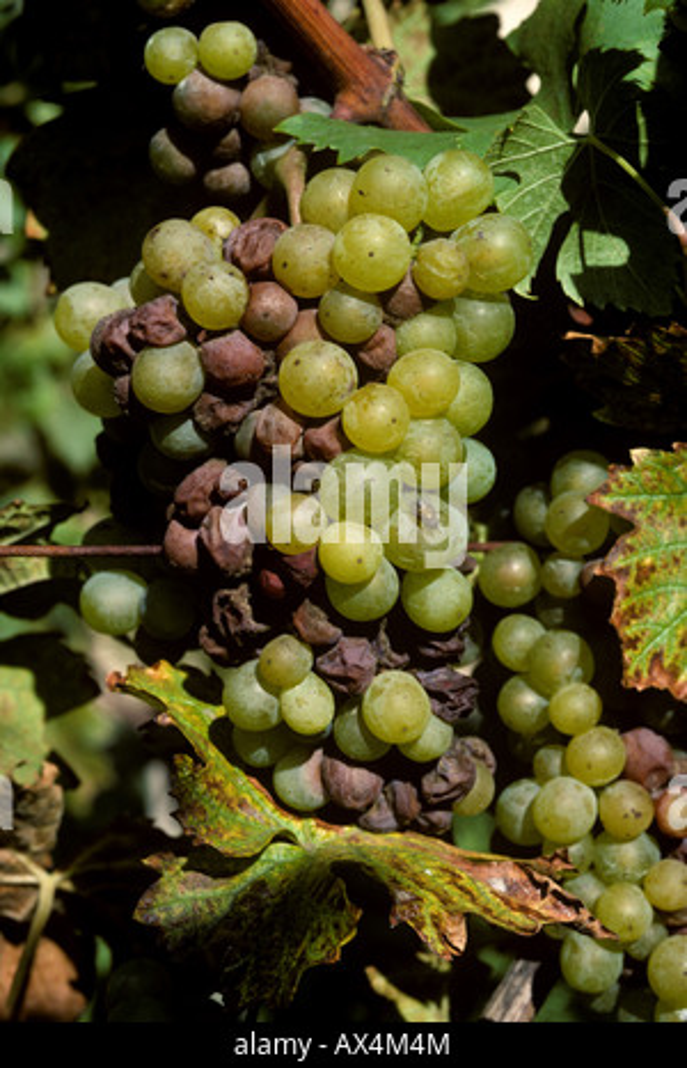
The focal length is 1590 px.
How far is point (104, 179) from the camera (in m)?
0.38
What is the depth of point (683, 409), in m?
0.34
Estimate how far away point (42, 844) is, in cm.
39.6
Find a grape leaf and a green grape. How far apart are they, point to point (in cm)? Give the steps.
Grape leaf: at (303, 869), depth ≈ 32.9 cm
Green grape: at (456, 189), depth ≈ 31.7 cm
Gap in the image plane ≈ 14.1 cm
Depth gap = 32.9 - 31.7 = 1.2 cm
Distance = √(gap in the image plane² + depth gap²) = √(14.1² + 1.2²) = 14.2 cm
